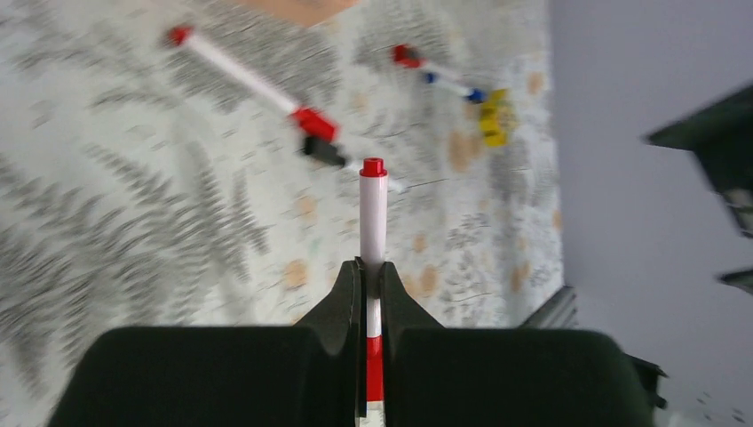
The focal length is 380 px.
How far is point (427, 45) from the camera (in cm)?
36.3
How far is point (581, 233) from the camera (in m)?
0.748
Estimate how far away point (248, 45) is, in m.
0.214
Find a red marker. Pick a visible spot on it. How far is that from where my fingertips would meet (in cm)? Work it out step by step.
Where the fingertips would meet: pixel (372, 265), depth ≈ 14.9 cm
Red marker: pixel (317, 126), depth ≈ 23.9 cm
Ahead = object depth − fingertip depth = 23.9 − 14.9 = 9.0 cm
Right of the fingertips ≈ -3.6 cm
Down from the fingertips ≈ -7.5 cm
Distance = √(ahead² + right² + down²) = √(9.0² + (-3.6)² + (-7.5)²) = 12.3 cm
